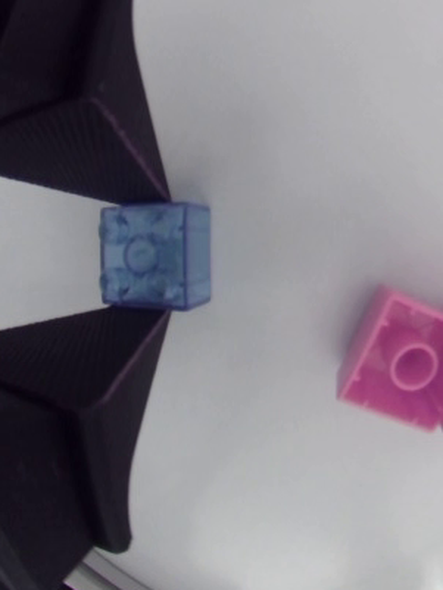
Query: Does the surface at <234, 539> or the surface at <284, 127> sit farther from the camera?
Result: the surface at <234, 539>
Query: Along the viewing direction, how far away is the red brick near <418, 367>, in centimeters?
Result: 7.7cm
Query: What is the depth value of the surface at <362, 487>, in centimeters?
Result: 10.5cm
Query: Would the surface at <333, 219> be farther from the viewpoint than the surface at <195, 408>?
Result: no
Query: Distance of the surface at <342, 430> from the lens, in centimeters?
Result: 10.4cm
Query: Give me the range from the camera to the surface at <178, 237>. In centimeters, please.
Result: 9.1cm
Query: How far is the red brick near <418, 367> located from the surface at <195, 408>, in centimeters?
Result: 7.9cm
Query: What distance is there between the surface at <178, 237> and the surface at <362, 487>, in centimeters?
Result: 11.2cm
